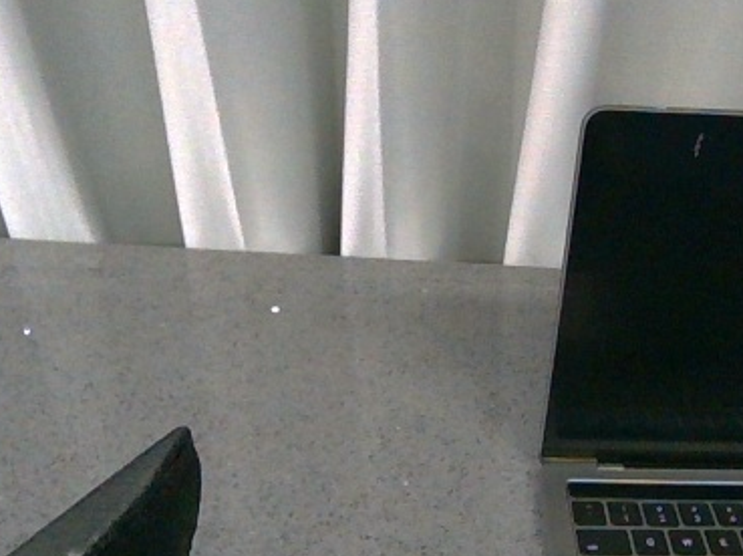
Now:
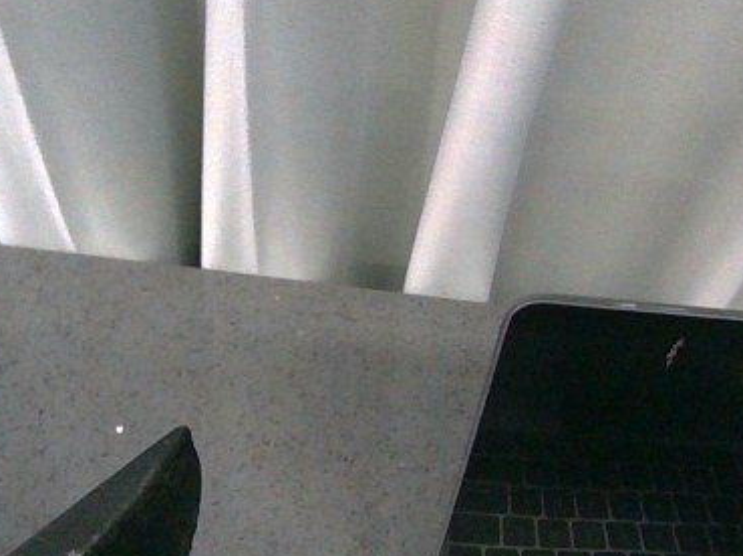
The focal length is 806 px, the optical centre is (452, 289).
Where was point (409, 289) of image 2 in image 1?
[508, 257]
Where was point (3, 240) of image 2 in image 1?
[189, 246]
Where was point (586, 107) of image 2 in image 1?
[636, 93]
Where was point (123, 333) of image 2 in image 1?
[288, 296]
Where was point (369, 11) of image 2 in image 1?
[463, 31]
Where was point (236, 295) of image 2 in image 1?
[371, 270]
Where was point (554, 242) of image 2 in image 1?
hidden
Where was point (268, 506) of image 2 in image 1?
[414, 394]
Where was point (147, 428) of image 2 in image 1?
[315, 351]
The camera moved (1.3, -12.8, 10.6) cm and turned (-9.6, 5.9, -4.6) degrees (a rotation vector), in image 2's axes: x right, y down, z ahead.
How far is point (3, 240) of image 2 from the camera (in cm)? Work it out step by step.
Same point in image 1: (189, 246)
Lens distortion: small
With the camera's turn undone = (189, 246) rotated by (9.6, -5.9, 4.6) degrees = (95, 77)
Shift in y = 77 − 240 = -163 px
Pixels from centre = 77 − 289 = -212 px
Depth = (focal length × move down − pixels from centre × move ahead) / shift = (806 × (-12.8) − (-212) × 10.6) / (-163) = (-10316.8 − (-2247.2)) / (-163) = -8069.6 / (-163) = 49.5 cm
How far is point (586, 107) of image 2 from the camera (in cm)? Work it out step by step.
Same point in image 1: (636, 93)
Lens distortion: small
With the camera's turn undone = (636, 93) rotated by (9.6, -5.9, 4.6) degrees = (579, -39)
Shift in y = -39 − 107 = -146 px
Pixels from centre = -39 − 289 = -328 px
Depth = (focal length × move down − pixels from centre × move ahead) / shift = (806 × (-12.8) − (-328) × 10.6) / (-146) = (-10316.8 − (-3476.8)) / (-146) = -6840 / (-146) = 46.8 cm
